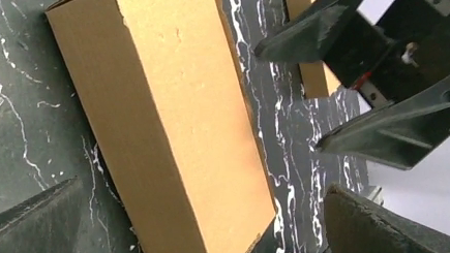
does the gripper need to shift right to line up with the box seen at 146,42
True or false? false
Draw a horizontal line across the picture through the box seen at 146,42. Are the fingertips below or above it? below
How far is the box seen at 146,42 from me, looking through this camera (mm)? 199 millimetres
